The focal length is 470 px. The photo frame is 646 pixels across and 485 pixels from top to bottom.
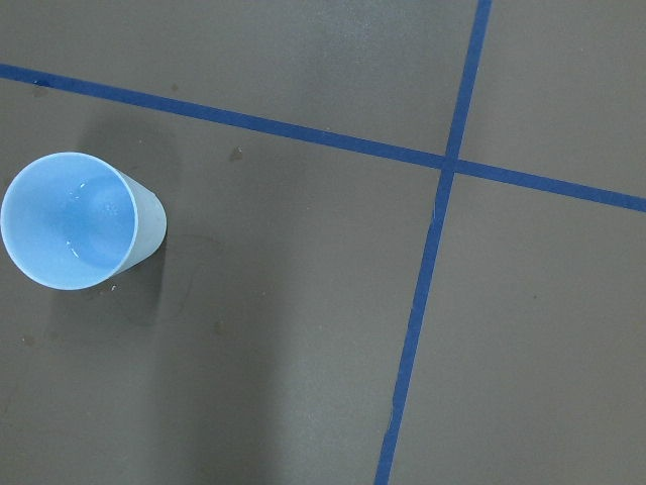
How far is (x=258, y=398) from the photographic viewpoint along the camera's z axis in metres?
0.34

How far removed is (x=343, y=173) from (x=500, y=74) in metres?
0.14

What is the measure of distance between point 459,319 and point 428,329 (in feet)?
0.08

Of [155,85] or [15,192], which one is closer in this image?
[15,192]

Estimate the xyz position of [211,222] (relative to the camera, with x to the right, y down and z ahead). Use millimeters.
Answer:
(-82, -13, 341)

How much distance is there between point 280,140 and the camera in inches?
13.40

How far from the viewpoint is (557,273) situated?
345 millimetres

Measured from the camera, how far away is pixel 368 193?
0.34 meters

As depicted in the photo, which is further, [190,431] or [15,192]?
[190,431]

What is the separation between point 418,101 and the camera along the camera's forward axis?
1.118 feet

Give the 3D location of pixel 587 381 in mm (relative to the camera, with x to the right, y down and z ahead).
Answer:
(197, 105, 346)

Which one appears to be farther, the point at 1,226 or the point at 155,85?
the point at 155,85

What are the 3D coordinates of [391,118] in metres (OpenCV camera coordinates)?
(0.050, -0.089, 0.341)

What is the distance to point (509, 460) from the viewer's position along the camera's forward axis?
0.35 meters

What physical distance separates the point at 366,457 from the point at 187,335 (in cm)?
16.0

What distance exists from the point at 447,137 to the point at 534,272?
118mm

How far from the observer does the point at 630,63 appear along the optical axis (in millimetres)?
342

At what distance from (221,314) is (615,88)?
1.098ft

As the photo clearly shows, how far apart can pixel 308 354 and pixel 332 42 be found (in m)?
0.23

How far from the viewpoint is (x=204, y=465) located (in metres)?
0.34

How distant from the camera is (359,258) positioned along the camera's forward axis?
0.34 metres
